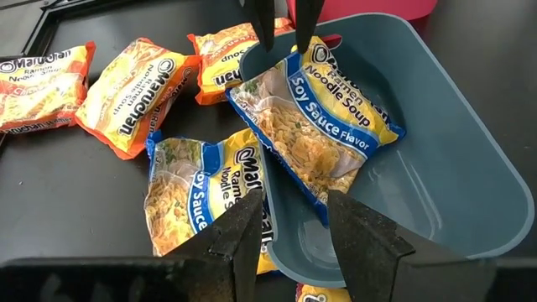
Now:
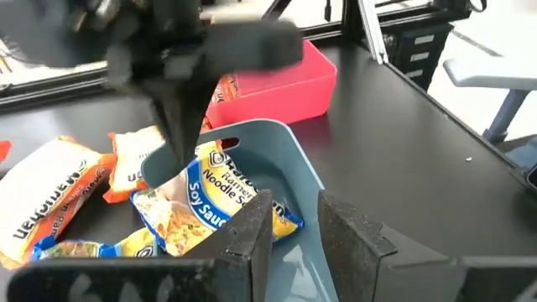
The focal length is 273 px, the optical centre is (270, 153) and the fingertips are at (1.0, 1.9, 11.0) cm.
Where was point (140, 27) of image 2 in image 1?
out of view
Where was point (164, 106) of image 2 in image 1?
out of view
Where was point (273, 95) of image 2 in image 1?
out of view
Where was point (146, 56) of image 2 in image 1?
out of view
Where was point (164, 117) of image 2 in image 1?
out of view
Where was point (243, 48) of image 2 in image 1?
out of view
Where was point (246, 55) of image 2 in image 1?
out of view
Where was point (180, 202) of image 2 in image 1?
[284, 98]
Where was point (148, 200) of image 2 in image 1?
[248, 96]
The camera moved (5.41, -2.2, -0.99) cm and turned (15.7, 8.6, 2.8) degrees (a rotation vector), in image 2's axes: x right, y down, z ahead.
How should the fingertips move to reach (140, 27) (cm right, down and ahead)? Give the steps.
Match in image 1: out of view, so can't triangulate
Estimated depth ≈ 15.2 cm
Right of the camera ≈ -7.4 cm
Down from the camera ≈ -7.1 cm
From the fingertips = (right, down, depth) − fingertips = (-7.4, -7.1, 15.2) − (1.0, 1.9, 11.0) = (-8.4, -9.0, 4.2) cm
If I closed now, would that point be between the fingertips? no
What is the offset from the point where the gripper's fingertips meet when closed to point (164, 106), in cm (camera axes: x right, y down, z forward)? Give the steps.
Match in image 1: out of view, so can't triangulate
Estimated depth ≈ 19.5 cm
Right of the camera = (x − centre x) × depth ÷ focal length = (164 − 270) × 19.5 ÷ 273 = -7.6 cm
Down from the camera = (y − centre y) × depth ÷ focal length = (106 − 153) × 19.5 ÷ 273 = -3.4 cm
From the fingertips = (right, down, depth) − fingertips = (-7.6, -3.4, 19.5) − (1.0, 1.9, 11.0) = (-8.6, -5.3, 8.5) cm
If I closed now, would that point be between the fingertips? no
